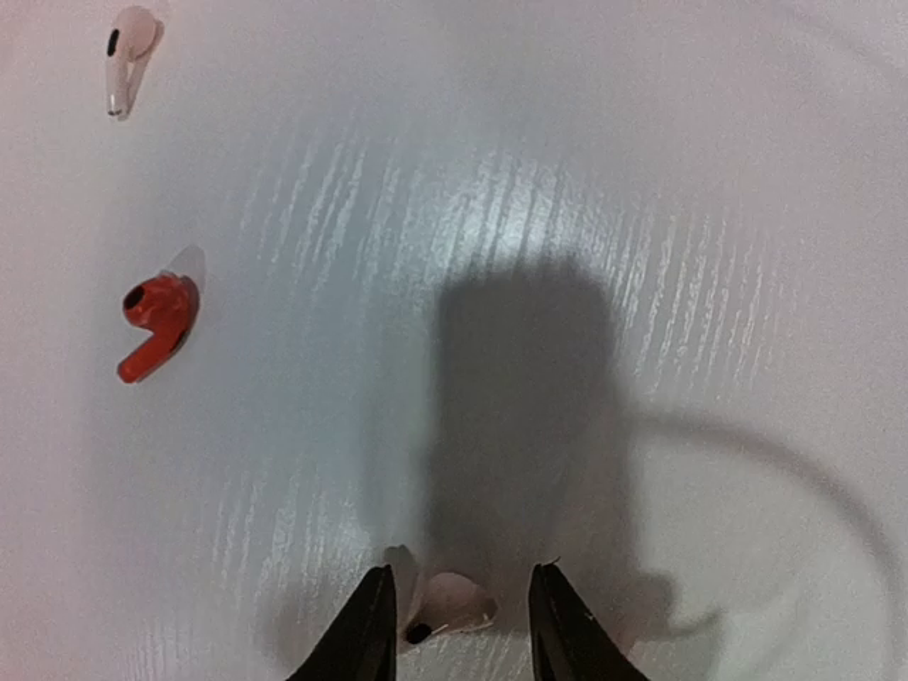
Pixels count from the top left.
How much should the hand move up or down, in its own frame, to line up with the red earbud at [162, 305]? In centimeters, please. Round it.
5 cm up
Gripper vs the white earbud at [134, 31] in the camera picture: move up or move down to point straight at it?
Up
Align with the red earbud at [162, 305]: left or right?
Left
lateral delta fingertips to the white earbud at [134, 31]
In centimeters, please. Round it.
9 cm left
